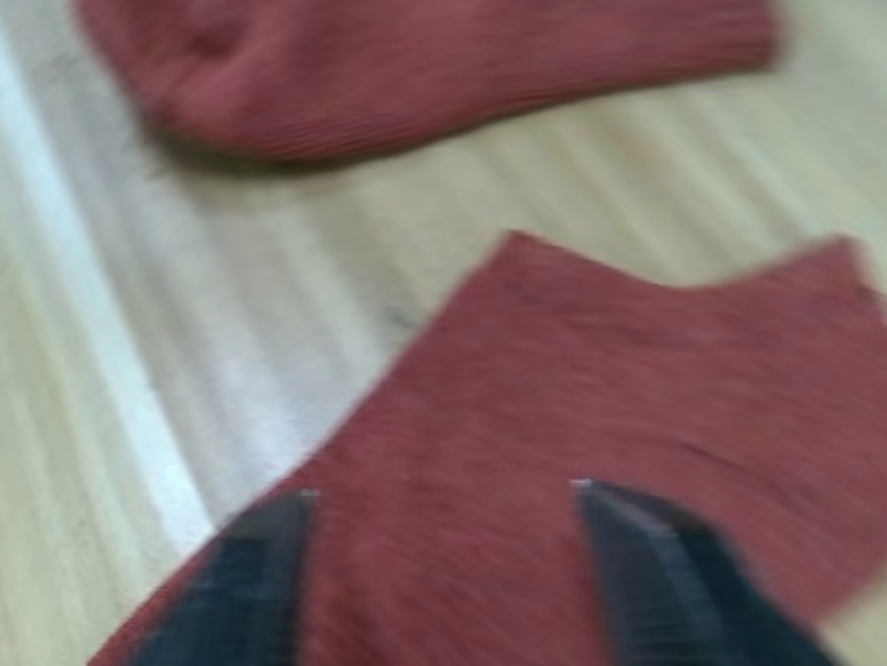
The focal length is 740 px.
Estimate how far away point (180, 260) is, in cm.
16.5
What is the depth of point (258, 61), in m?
0.169
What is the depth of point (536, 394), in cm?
14.3
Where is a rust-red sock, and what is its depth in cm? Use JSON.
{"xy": [282, 70], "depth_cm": 16.9}
